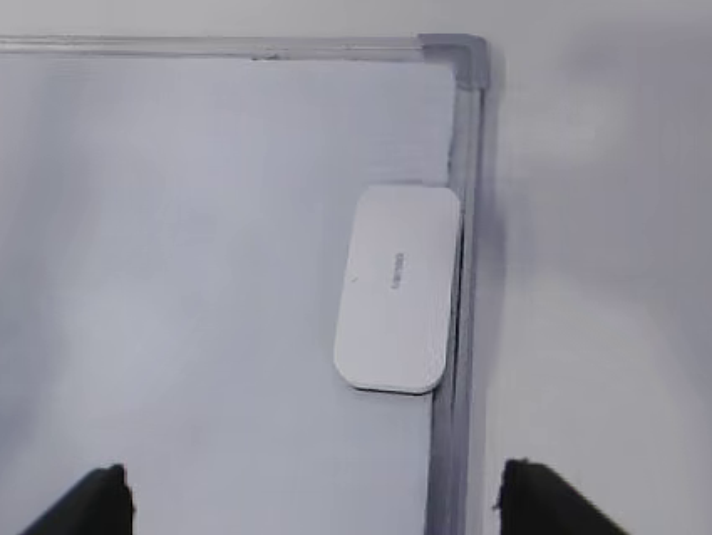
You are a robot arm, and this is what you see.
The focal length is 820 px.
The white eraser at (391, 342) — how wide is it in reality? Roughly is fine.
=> 6 cm.
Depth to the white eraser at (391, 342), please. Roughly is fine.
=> 45 cm.
